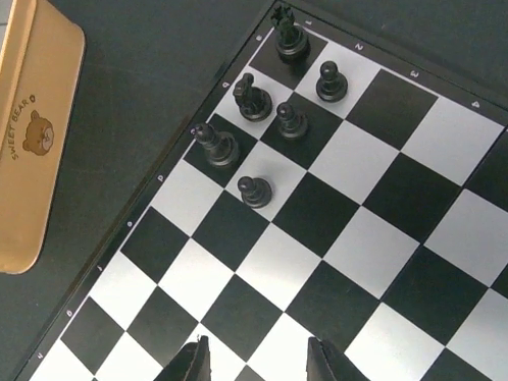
1. Quick check: width of the black pawn at <334, 84> (metres)?
0.015m
2. What's the depth to the black pawn at <334, 84> (metres)?
0.191m
